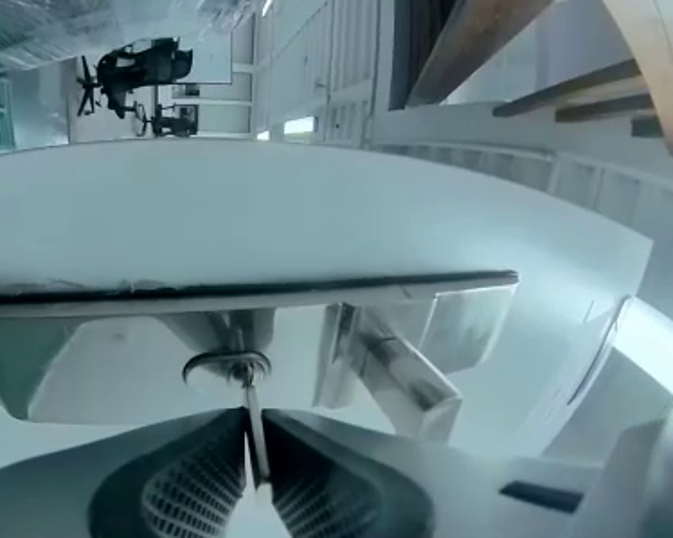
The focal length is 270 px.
How long would a straight line from the surface at (171,150) to the surface at (497,270) be, in metres? Digits only. -> 0.17
Find the thin metal key. Give the pixel, then the depth in metres. -> (256,429), 0.09 m
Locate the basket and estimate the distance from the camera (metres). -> not in the image
Give the pixel coordinates of the round keyhole. -> (229,366)
